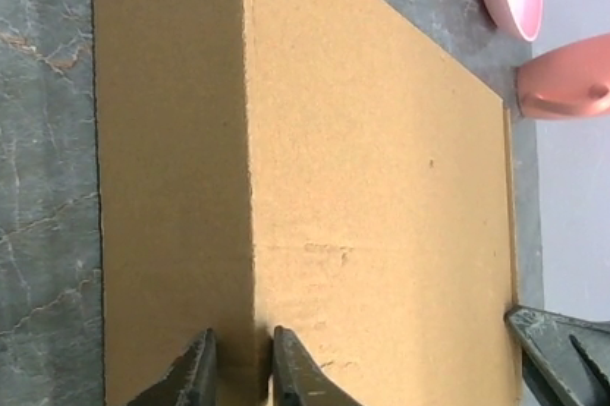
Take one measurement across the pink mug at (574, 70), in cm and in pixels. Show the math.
Real size ≈ 7.7 cm
Opposite edges: (571, 44), (580, 116)
Size in the image = √((580 − 571)² + (116 − 44)²) = 73 px
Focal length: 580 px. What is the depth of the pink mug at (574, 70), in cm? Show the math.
Depth = focal length × real size ÷ size in the image = 580 × 7.7 ÷ 73 = 61.2 cm
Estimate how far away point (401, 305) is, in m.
0.212
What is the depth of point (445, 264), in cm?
25.1
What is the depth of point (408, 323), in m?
0.218
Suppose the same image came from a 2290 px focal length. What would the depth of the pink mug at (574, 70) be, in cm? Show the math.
Depth = focal length × real size ÷ size in the image = 2290 × 7.7 ÷ 73 = 241.5 cm
